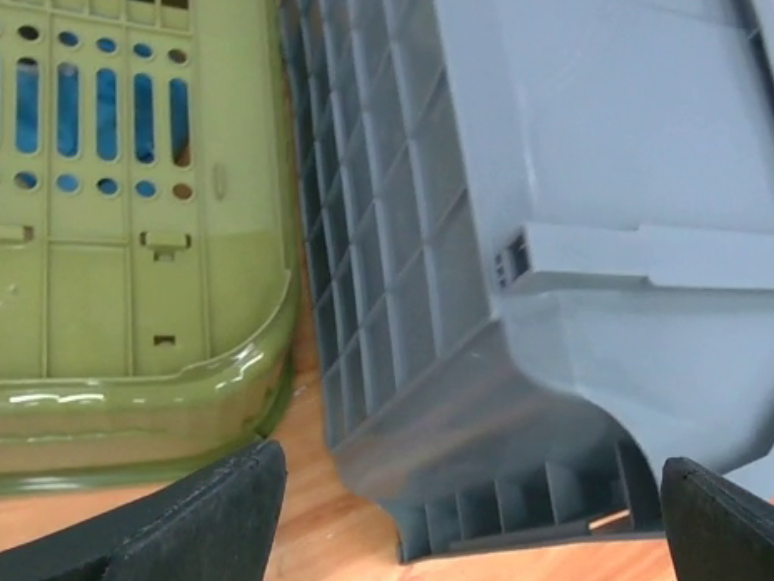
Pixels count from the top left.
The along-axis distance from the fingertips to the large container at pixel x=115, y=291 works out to 0.129 m.
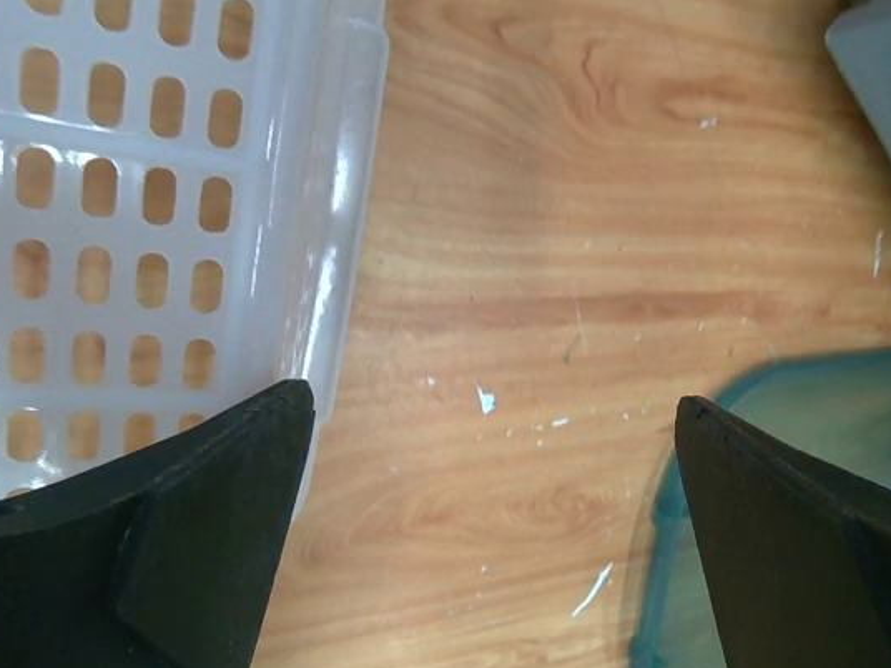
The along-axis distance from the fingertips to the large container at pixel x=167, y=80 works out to 0.100 m.
